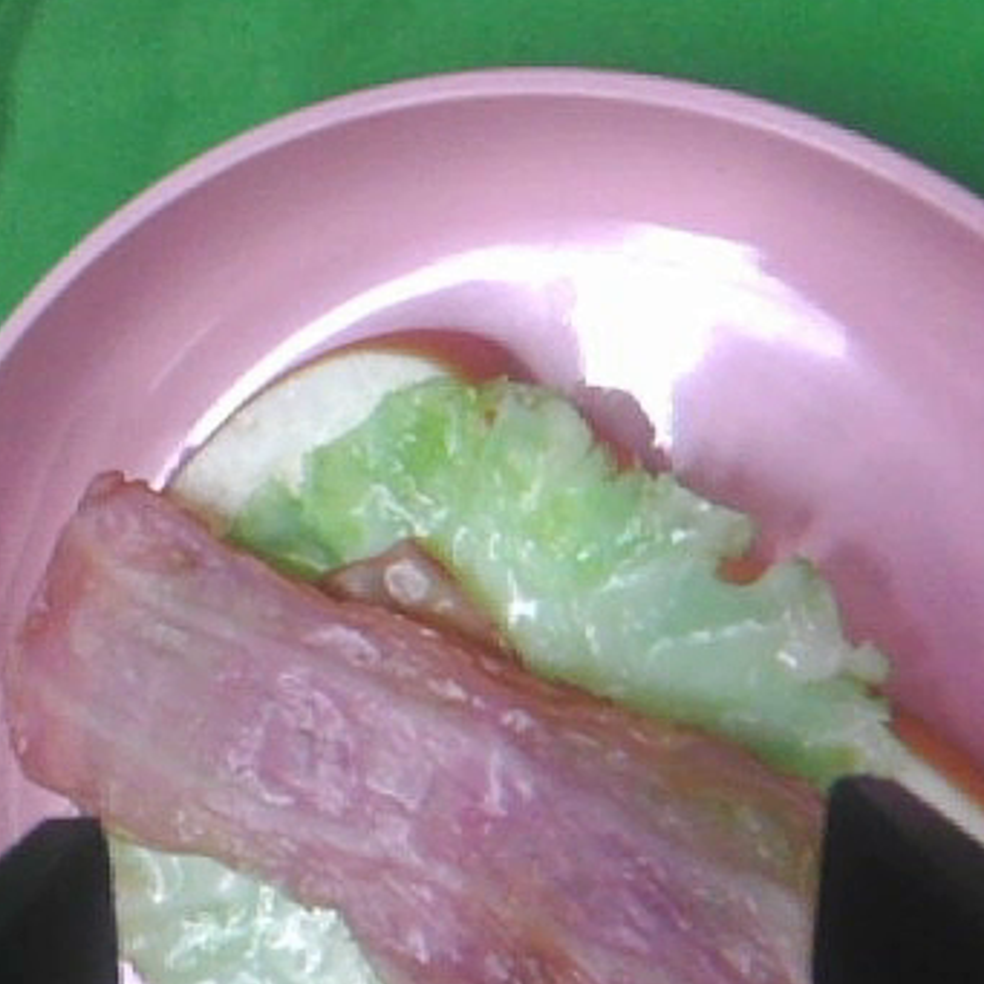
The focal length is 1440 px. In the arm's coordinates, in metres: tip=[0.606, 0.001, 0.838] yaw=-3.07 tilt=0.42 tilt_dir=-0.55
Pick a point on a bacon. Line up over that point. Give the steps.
Bacon: pixel (584, 867)
Spot straight below the gripper: (617, 707)
Error right in the image: about -0.003 m
Error up in the image: about -0.021 m
Image right, in the arm's axes = (cos(yaw), sin(yaw)) = (cos(-3.07), sin(-3.07)) = (-0.997, -0.072)
Image up, in the arm's axes = (-sin(yaw), cos(yaw)) = (0.072, -0.997)
Move = error right * image right + error up * image up = -0.003 * (-0.997, -0.072) + (-0.021) * (0.072, -0.997) = (0.001, 0.021) m
Target = tip + move = (0.606, 0.001) + (0.001, 0.021) = (0.607, 0.022) m
Length of the move = sqrt(0.001^2 + 0.021^2) = 0.021 m
Already lined up (within 0.02 m)? 0.021 >= 0.02, so no
